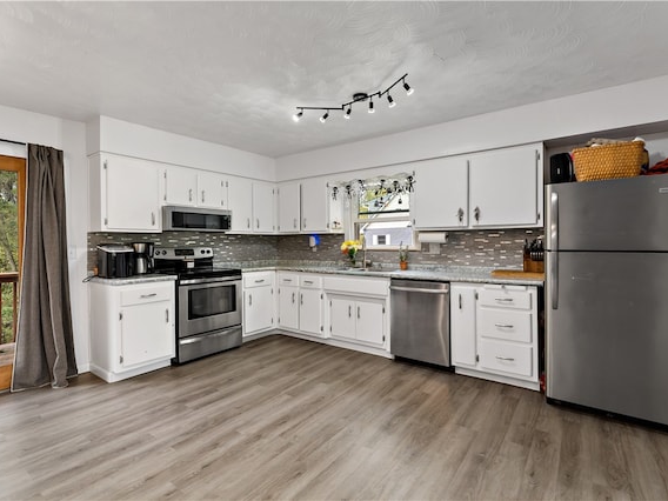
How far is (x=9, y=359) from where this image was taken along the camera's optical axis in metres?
3.24

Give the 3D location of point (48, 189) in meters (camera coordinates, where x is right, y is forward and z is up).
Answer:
(-2.63, 3.33, 0.56)

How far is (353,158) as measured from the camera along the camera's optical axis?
4421 millimetres

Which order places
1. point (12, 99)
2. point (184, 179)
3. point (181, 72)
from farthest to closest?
1. point (184, 179)
2. point (12, 99)
3. point (181, 72)

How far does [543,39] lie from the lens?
2.19 meters

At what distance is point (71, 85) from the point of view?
2.78 meters

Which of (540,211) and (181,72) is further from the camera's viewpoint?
(540,211)

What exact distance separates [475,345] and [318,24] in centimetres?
285

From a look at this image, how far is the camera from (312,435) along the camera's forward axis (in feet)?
7.77

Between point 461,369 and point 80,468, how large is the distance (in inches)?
118

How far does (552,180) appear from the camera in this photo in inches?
114

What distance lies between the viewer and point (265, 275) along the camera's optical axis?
4699 mm

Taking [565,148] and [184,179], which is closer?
[565,148]

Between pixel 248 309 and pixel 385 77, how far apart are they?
308cm

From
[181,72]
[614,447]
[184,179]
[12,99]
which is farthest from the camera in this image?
[184,179]

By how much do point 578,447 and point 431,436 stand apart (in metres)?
0.87

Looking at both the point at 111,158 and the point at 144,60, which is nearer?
the point at 144,60

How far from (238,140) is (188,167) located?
0.66 metres

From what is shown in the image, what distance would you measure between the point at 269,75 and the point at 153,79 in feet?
2.87

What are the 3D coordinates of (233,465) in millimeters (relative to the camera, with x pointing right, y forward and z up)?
(-571, 2053, -1220)

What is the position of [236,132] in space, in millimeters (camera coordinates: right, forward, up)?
(-1074, 4004, 1310)

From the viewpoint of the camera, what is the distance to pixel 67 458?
2.14 meters

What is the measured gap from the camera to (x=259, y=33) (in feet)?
6.91
